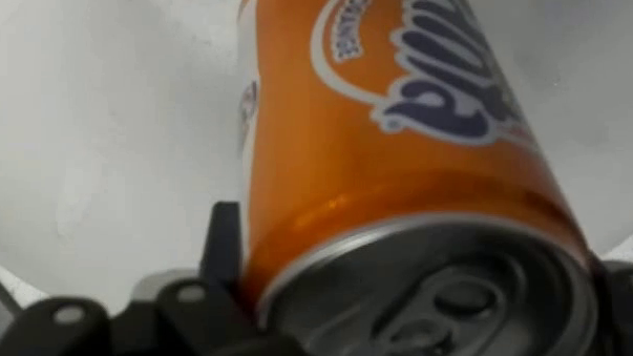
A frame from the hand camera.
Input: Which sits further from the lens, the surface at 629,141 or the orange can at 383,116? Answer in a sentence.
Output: Looking at the orange can at 383,116 and the surface at 629,141, the one further back is the surface at 629,141.
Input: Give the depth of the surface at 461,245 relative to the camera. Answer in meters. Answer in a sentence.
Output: The camera is separated from the surface at 461,245 by 0.123 m.
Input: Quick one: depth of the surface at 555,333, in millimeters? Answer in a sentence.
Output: The distance between the lens and the surface at 555,333 is 137 mm.
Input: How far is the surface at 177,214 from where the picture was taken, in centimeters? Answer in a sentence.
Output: The camera sees the surface at 177,214 at a depth of 25.1 cm.
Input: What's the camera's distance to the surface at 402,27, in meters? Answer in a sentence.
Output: The estimated depth of the surface at 402,27 from the camera is 0.151 m.
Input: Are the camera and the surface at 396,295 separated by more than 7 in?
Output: no
